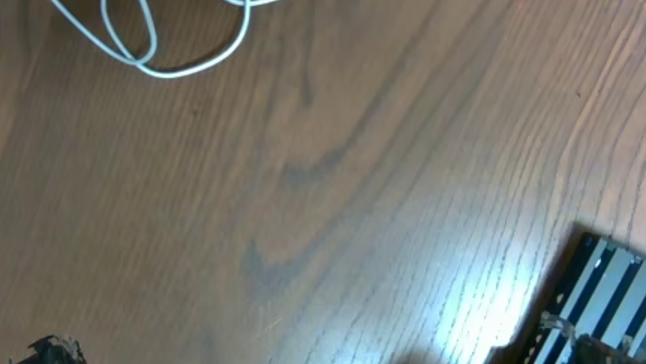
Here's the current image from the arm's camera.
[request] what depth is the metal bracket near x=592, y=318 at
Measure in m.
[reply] 0.329
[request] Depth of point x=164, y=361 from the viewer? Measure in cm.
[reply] 33.8
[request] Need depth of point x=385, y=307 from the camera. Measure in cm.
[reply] 34.0
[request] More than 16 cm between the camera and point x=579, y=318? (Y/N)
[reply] Y
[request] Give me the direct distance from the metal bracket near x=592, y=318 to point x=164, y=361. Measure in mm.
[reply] 300
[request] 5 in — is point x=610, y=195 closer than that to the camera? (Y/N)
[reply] N
